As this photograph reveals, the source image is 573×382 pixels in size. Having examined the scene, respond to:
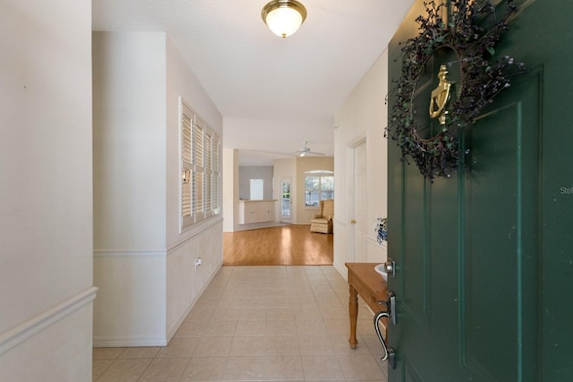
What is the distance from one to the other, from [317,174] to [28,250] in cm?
956

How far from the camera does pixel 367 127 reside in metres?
2.99

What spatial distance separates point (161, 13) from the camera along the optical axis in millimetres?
1980

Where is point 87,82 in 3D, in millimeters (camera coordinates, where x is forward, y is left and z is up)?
(1325, 1034, 564)

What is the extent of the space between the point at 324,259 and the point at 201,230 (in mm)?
2748

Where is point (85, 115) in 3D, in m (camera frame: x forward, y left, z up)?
(1.31, 1.03, 0.39)

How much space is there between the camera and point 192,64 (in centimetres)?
279

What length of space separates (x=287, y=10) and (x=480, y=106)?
159 cm

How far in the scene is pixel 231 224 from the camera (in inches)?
328

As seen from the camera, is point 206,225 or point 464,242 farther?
point 206,225

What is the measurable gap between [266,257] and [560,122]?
17.0 feet

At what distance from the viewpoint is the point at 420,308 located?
0.93 m

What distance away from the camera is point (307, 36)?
2263mm

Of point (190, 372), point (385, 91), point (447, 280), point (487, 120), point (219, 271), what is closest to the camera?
point (487, 120)

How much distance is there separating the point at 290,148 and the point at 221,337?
6.22 meters

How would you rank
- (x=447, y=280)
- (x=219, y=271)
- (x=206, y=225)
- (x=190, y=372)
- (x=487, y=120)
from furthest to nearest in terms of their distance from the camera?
1. (x=219, y=271)
2. (x=206, y=225)
3. (x=190, y=372)
4. (x=447, y=280)
5. (x=487, y=120)

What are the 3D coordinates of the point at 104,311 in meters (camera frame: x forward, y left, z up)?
(2.26, 1.60, -1.06)

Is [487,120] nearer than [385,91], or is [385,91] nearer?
[487,120]

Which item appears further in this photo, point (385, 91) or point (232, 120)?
point (232, 120)

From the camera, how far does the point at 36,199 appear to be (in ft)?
3.41

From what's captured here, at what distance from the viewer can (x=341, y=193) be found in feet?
13.8

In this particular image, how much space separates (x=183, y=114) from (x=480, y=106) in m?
2.70

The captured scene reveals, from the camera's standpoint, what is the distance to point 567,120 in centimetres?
45
